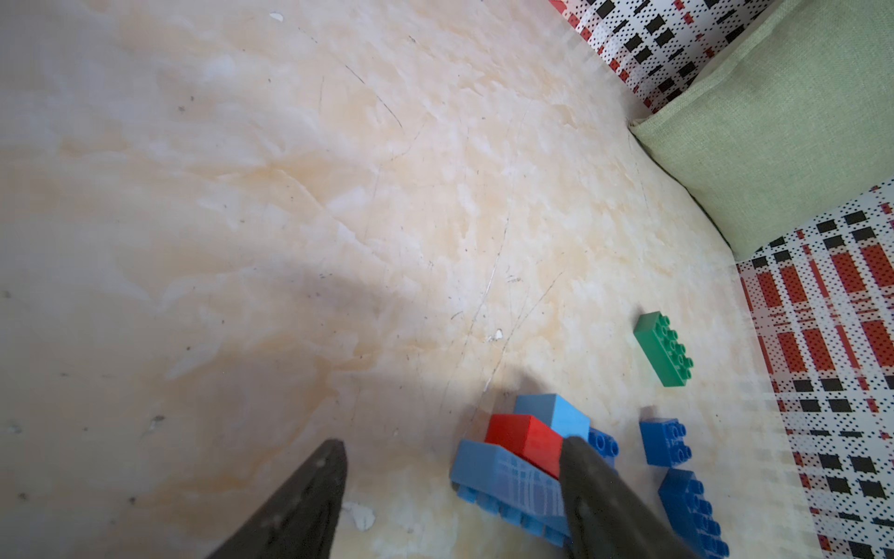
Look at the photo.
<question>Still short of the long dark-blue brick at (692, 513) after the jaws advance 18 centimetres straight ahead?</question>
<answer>No.</answer>
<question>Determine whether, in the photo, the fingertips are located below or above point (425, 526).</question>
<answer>Above.</answer>
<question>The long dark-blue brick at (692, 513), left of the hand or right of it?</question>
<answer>Right.</answer>
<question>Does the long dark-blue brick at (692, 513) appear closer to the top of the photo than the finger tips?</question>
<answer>No.</answer>
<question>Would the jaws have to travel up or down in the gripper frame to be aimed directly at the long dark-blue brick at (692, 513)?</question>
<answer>Down.</answer>
